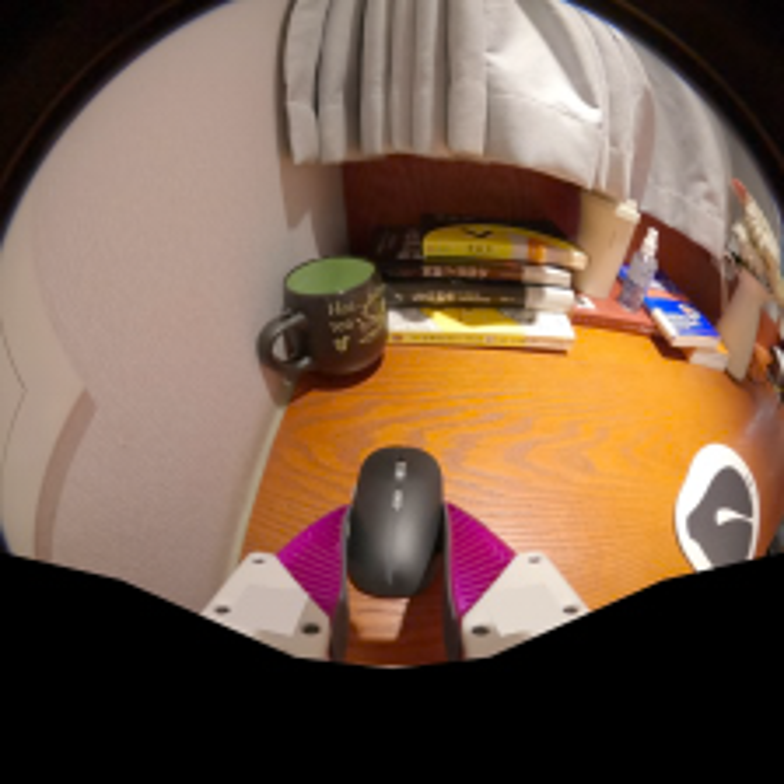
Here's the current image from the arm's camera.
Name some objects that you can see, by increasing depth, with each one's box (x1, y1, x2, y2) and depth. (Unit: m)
1. dark green mug: [259, 256, 388, 374]; 0.228 m
2. pen holder: [574, 192, 640, 298]; 0.268 m
3. book: [388, 308, 574, 350]; 0.299 m
4. book: [378, 259, 574, 287]; 0.304 m
5. book: [424, 224, 588, 270]; 0.315 m
6. book: [385, 280, 574, 312]; 0.318 m
7. book: [570, 280, 658, 336]; 0.330 m
8. book: [371, 224, 588, 270]; 0.360 m

